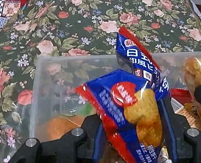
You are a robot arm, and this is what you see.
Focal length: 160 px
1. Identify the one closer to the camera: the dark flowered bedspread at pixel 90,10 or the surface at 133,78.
The surface at 133,78.
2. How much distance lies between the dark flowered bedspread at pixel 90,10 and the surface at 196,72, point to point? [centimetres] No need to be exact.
About 37 centimetres.
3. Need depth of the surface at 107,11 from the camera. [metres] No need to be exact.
About 0.43 metres.
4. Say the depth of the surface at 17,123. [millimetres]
About 195 millimetres.
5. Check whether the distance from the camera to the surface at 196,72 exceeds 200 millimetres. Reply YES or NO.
NO.
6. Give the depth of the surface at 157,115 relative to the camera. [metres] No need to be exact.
About 0.09 metres.
